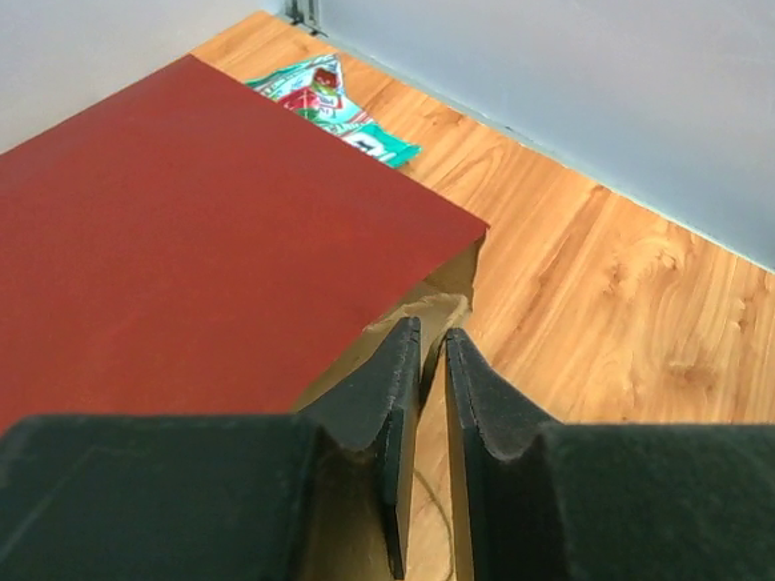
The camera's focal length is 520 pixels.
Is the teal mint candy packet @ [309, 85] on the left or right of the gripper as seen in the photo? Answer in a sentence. Compared with the jaws, the teal mint candy packet @ [309, 85] is off to the left.
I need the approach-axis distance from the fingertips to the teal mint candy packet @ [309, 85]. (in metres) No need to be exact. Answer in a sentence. In the pointing direction, the distance still to close between the jaws and the teal mint candy packet @ [309, 85] is 0.37 metres.
